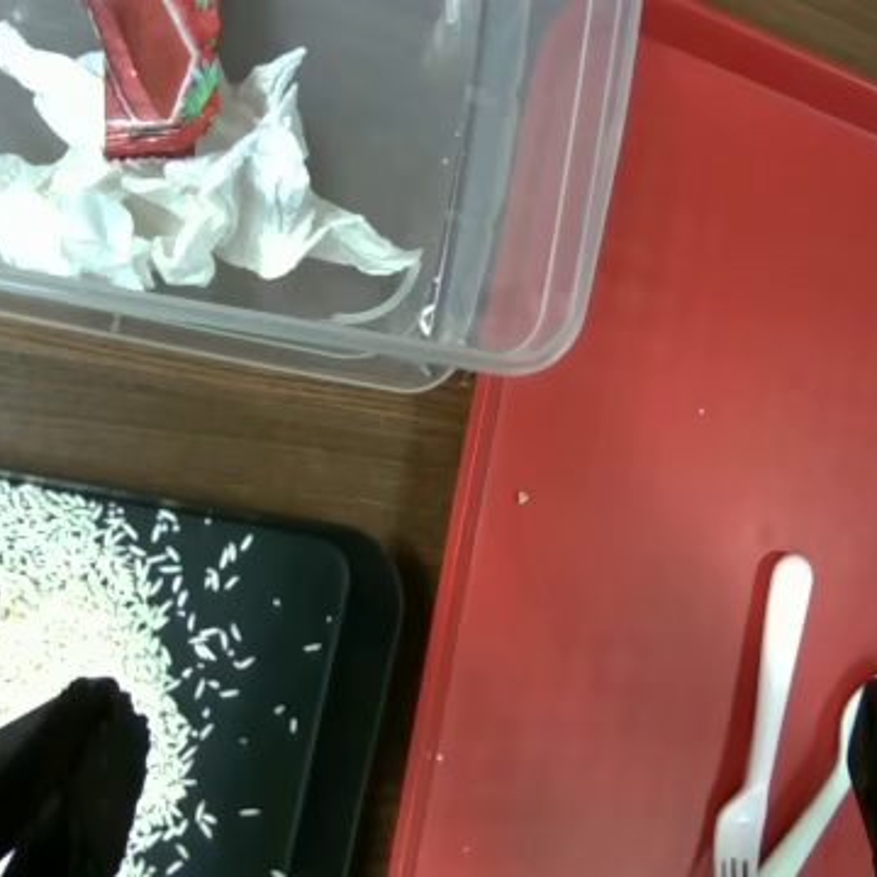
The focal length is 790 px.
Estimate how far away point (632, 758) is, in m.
0.330
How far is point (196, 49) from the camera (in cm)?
21.4
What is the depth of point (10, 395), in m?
0.247
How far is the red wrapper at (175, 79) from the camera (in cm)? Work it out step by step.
Real span: about 3.0 cm
Edges: (105, 79), (220, 79)
Span in pixels = 220 - 105 = 115 px
Distance from the camera = focal length * real span / span in pixels = 790 * 3.0 / 115 = 20.6 cm
